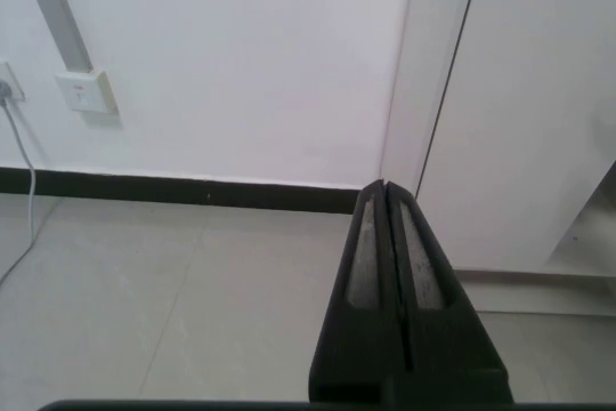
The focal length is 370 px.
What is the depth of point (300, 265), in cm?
84.2
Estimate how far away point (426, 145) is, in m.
0.517
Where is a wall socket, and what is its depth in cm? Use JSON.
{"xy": [79, 93], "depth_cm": 71.3}
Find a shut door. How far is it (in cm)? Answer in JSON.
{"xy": [561, 114], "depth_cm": 48.8}
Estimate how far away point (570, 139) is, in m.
0.514
